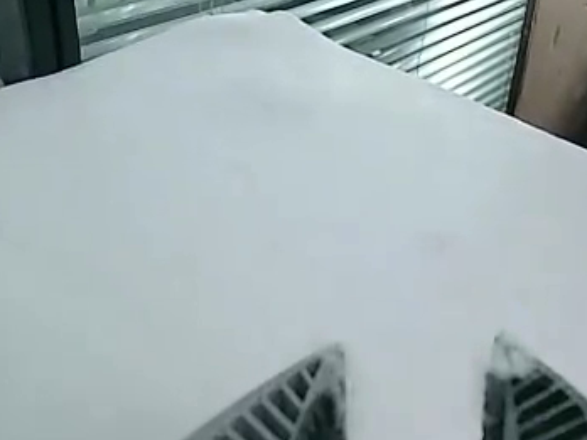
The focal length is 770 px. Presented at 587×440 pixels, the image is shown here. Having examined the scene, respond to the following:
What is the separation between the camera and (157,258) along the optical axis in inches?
13.32

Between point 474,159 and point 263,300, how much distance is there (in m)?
0.164

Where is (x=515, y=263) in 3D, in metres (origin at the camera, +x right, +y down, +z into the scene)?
(0.104, 0.021, 0.353)

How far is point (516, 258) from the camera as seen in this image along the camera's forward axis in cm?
35.6

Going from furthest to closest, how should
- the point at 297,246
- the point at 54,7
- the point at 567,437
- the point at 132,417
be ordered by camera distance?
1. the point at 54,7
2. the point at 297,246
3. the point at 132,417
4. the point at 567,437

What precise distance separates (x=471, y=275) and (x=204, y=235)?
123mm

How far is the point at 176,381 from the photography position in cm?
28.9

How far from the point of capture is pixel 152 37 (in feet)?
1.615

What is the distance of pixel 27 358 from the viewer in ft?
0.963

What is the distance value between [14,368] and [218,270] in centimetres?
8.8

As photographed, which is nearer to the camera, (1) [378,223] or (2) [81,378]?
(2) [81,378]

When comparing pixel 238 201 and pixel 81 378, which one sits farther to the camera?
pixel 238 201

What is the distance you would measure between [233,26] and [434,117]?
154 mm

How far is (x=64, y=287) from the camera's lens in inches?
12.65

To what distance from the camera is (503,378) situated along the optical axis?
11.9cm

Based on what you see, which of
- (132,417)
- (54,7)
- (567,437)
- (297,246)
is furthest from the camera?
(54,7)

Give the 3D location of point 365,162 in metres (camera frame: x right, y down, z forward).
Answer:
(0.038, -0.031, 0.406)

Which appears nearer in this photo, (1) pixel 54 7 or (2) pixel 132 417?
(2) pixel 132 417

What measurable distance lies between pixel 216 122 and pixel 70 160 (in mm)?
80

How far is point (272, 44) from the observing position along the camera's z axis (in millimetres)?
499

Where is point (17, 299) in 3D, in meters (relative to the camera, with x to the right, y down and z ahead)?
(-0.107, 0.031, 0.315)

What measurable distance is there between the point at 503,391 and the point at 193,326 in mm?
207

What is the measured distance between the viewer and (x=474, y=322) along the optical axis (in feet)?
1.056
